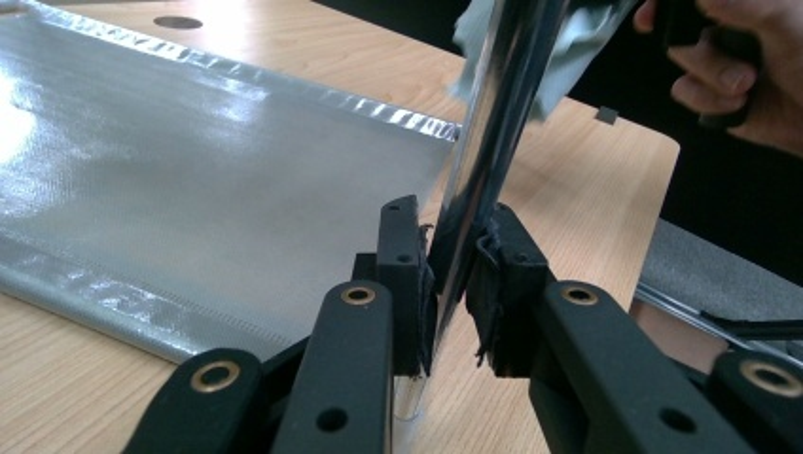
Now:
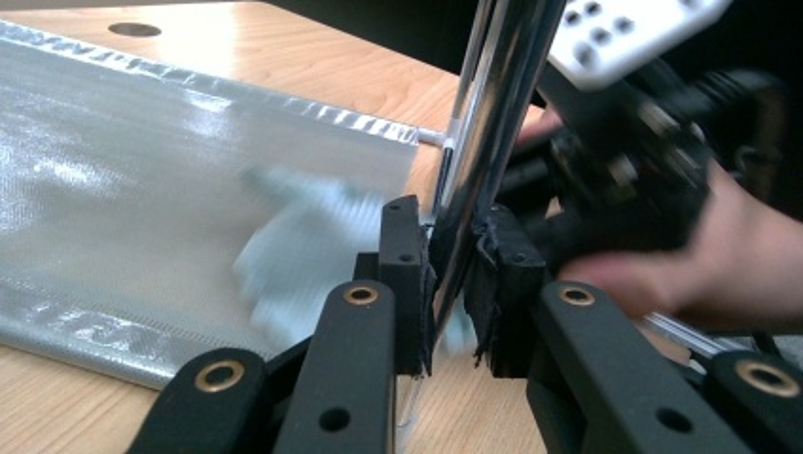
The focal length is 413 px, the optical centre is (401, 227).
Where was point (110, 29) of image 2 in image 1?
[166, 22]
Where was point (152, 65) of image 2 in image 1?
[200, 56]
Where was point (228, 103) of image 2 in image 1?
[268, 93]
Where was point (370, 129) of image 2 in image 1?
[406, 123]
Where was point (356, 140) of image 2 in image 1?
[391, 134]
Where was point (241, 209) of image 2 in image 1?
[271, 194]
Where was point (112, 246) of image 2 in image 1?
[146, 223]
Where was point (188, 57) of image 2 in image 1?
[234, 49]
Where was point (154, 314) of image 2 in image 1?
[178, 290]
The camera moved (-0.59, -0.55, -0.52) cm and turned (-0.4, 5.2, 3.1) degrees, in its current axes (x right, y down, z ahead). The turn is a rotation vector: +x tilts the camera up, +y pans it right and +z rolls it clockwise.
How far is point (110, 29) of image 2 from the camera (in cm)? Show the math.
In image 1: (166, 22)
Lens distortion: small
Corrected for the turn = (166, 22) rotated by (0.4, -5.2, -3.1) degrees = (101, 21)
Parallax in x = 101 - 110 = -9 px, too small to triangulate
Depth ≈ 42.6 cm
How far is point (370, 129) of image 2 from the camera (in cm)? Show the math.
In image 1: (406, 123)
Lens distortion: small
Corrected for the turn = (406, 123) rotated by (0.4, -5.2, -3.1) degrees = (363, 120)
Parallax in y = 120 - 129 = -9 px, too small to triangulate
Depth ≈ 35.5 cm
